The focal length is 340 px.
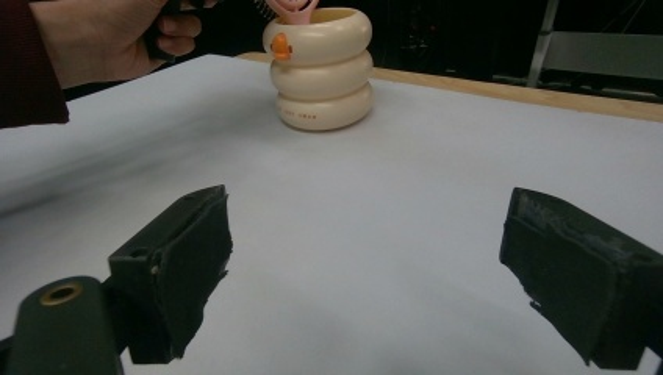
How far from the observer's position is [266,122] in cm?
37.1

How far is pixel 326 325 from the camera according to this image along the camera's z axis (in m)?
0.169

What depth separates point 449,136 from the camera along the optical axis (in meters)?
0.309

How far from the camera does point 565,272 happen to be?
7.1cm

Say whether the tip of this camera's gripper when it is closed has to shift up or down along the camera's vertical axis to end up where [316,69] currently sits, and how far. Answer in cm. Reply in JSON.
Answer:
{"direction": "up", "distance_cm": 11.1}

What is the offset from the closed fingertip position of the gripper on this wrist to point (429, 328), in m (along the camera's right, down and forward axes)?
(0.038, 0.062, 0.050)

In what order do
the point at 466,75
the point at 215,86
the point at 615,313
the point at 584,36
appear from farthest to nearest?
the point at 466,75
the point at 584,36
the point at 215,86
the point at 615,313

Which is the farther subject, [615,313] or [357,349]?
[357,349]

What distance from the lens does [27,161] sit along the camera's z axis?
35.1 cm

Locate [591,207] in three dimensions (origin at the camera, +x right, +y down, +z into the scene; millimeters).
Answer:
(168, 13, 217)

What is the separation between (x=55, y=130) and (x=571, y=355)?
532mm

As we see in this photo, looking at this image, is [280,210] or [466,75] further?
[466,75]

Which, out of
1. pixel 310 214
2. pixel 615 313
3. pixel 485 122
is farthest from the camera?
pixel 485 122

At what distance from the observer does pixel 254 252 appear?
21.5cm

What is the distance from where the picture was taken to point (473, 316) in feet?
0.542

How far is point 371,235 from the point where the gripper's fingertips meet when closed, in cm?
10.9

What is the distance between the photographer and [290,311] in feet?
0.582

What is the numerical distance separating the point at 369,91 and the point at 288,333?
251 millimetres

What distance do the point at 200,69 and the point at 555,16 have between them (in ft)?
4.869

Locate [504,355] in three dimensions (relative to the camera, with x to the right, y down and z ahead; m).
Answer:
(0.077, 0.075, 0.149)

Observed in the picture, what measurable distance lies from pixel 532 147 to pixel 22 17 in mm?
372

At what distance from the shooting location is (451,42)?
1.909 meters

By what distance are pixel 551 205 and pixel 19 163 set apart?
1.520 feet

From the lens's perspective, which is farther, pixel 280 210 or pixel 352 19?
pixel 352 19

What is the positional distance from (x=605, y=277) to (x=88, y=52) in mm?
305

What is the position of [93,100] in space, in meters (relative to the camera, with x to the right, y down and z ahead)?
(-0.346, -0.126, 0.491)

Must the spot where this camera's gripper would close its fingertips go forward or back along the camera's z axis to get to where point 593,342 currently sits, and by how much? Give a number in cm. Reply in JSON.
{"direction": "back", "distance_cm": 4.7}
